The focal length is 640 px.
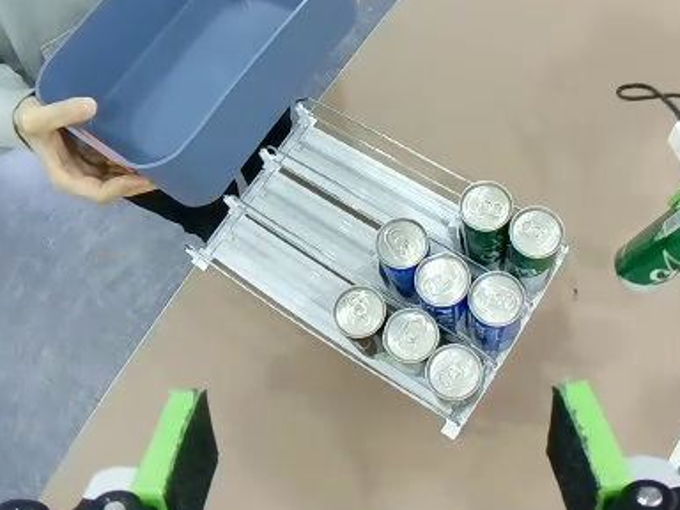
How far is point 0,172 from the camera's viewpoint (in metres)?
2.063

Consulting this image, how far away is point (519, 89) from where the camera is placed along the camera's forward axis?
2.553 feet

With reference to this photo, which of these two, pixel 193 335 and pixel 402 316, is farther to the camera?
pixel 193 335

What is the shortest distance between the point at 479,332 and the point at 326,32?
316 mm

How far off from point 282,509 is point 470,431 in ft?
0.738

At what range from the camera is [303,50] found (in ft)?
1.810

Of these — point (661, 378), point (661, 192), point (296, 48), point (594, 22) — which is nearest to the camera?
point (296, 48)

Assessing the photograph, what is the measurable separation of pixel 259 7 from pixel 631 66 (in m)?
0.491

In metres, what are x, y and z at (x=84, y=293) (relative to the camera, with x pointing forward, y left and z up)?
(1.832, 0.777, -0.125)

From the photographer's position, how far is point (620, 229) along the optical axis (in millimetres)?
697

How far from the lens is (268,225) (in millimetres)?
780

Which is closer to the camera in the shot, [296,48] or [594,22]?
[296,48]

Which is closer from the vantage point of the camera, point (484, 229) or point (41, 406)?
point (484, 229)

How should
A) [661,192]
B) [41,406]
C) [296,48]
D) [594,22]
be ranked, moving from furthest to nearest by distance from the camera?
[41,406], [594,22], [661,192], [296,48]

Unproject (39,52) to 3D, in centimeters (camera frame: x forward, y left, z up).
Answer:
(62.1, 33.3, 21.4)

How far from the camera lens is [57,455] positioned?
5.488ft

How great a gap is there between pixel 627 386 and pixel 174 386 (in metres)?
0.523

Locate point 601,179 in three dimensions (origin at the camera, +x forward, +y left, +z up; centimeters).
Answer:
(72.0, -31.5, 8.8)

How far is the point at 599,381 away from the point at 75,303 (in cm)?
159.8

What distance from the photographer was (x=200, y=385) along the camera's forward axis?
29.00 inches

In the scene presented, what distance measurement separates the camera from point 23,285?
188.1cm

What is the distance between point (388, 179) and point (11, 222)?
5.532ft

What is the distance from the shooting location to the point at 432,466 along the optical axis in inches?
25.96
